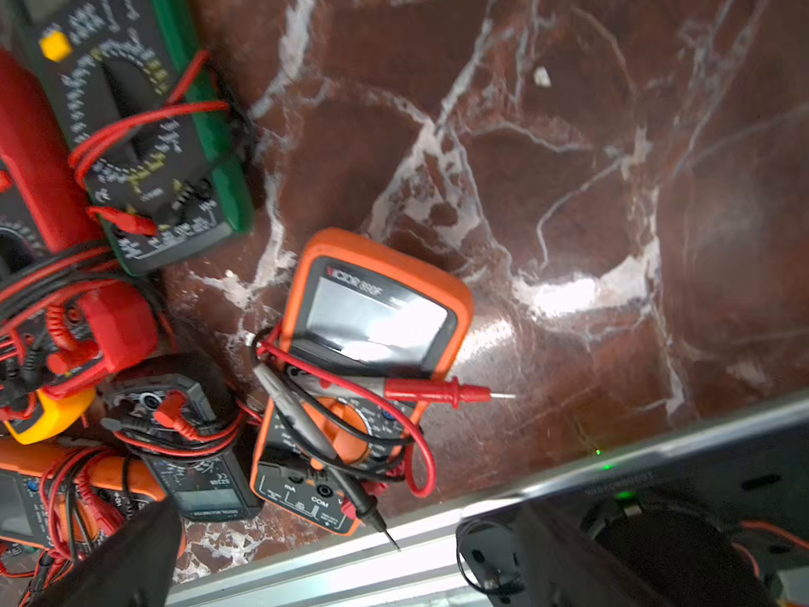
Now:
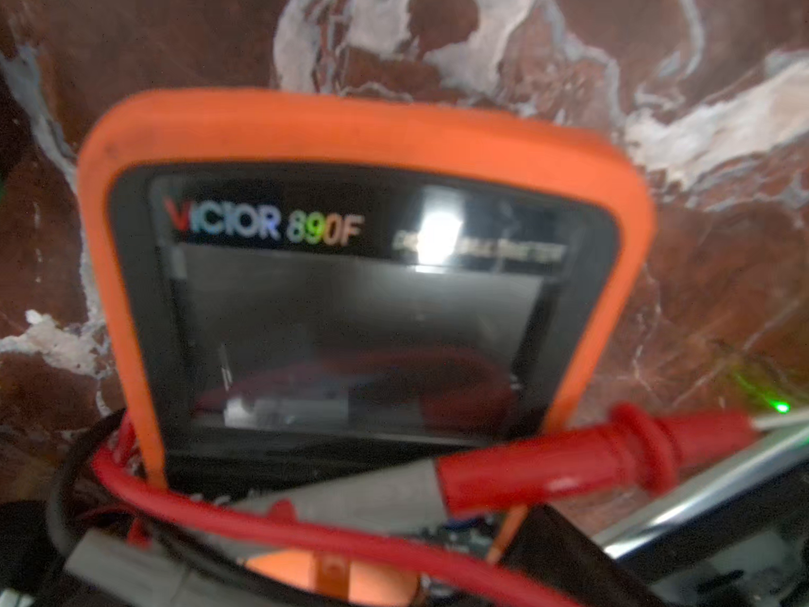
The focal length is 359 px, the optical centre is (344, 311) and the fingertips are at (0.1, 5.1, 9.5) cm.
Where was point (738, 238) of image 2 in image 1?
[559, 347]
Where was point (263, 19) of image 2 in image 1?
[373, 193]
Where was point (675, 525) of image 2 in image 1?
[524, 498]
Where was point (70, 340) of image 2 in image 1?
[240, 289]
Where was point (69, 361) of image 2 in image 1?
[235, 298]
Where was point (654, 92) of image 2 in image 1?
[525, 271]
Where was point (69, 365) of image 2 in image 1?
[235, 301]
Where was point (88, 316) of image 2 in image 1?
[254, 281]
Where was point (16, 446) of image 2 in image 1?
[188, 331]
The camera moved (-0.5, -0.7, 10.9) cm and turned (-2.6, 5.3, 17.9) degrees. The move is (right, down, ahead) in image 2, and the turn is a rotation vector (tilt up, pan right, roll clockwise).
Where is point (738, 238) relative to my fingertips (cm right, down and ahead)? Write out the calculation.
In image 1: (559, 347)
Lens distortion: small
Without the rotation = (559, 347) rotated by (2.6, -5.3, -17.9) degrees = (515, 270)
Disparity in x = 515 - 738 = -223 px
Pixels from centre = 515 - 344 = 171 px
Depth = (focal length × move right - pixels from centre × move ahead) / disparity = (359 × (-0.5) - 171 × 10.9) / (-223) = (-179.5 - 1863.9) / (-223) = -2043.4 / (-223) = 9.2 cm
Right of the camera ≈ 10.2 cm
Down from the camera ≈ -1.7 cm
From the fingertips = (right, down, depth) - fingertips = (10.2, -1.7, 9.2) - (0.1, 5.1, 9.5) = (10.1, -6.8, -0.3) cm
Between the fingers? no
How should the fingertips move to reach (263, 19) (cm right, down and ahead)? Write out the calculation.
In image 1: (373, 193)
Lens distortion: small
Without the rotation = (373, 193) rotated by (2.6, -5.3, -17.9) degrees = (300, 177)
Disparity in y = 177 - 19 = 158 px
Pixels from centre = 177 - 311 = -134 px
Depth = (focal length × move down - pixels from centre × move ahead) / disparity = (359 × (-0.7) - (-134) × 10.9) / 158 = (-251.3 - (-1460.6)) / 158 = 1209.3 / 158 = 7.7 cm
Right of the camera ≈ -1.7 cm
Down from the camera ≈ -5.8 cm
From the fingertips = (right, down, depth) - fingertips = (-1.7, -5.8, 7.7) - (0.1, 5.1, 9.5) = (-1.8, -10.9, -1.8) cm
Between the fingers? no
